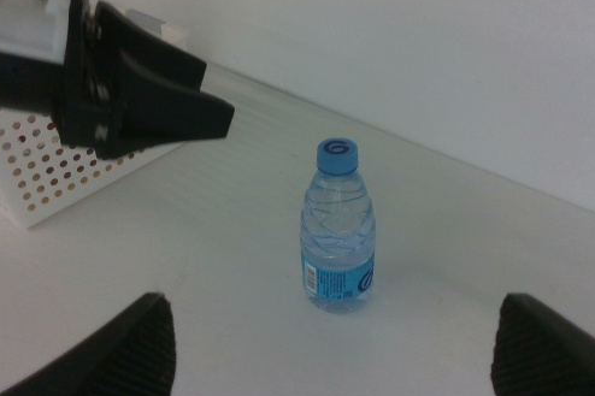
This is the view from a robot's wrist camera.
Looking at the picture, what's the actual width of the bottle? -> 6.2 centimetres.
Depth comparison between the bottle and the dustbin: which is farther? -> The dustbin.
